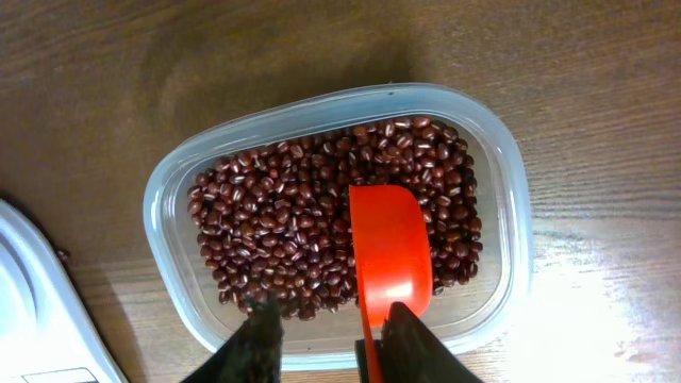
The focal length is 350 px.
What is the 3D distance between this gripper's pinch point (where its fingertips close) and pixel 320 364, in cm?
8.3

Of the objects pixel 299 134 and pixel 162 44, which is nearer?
pixel 299 134

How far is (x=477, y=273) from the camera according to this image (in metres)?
0.165

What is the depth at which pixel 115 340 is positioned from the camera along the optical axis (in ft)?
0.911

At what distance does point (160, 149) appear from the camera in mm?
223

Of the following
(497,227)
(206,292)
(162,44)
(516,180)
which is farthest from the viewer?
(162,44)

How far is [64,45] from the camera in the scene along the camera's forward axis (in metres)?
0.213

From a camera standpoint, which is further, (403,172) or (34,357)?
(34,357)

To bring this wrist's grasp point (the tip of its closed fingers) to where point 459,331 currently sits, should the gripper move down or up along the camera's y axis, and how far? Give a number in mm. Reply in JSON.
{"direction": "down", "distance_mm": 27}

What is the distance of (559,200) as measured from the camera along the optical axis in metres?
0.196

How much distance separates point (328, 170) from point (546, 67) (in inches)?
4.95

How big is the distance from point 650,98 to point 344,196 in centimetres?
16.5

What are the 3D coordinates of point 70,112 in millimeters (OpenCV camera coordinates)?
(-176, -52, 225)

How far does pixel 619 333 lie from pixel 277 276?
0.706 ft

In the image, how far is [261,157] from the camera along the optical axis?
164mm

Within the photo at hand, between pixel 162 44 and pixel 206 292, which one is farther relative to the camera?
pixel 162 44

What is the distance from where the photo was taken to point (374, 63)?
0.189 metres

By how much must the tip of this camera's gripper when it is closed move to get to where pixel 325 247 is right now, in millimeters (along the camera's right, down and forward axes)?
(-6, -6, 81)

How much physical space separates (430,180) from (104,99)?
0.208m

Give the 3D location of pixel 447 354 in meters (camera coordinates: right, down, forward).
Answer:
(0.021, 0.031, 0.064)

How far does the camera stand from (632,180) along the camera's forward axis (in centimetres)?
18.7

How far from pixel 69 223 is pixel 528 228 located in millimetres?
295

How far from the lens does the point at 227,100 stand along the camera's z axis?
20.7 cm

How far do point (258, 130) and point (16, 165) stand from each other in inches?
8.74

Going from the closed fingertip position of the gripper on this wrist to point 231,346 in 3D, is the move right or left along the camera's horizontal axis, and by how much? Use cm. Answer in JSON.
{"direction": "left", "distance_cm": 2.0}

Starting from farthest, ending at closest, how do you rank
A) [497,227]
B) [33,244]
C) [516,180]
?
[33,244], [497,227], [516,180]

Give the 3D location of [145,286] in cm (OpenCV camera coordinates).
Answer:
(-14.4, 7.2, 25.7)
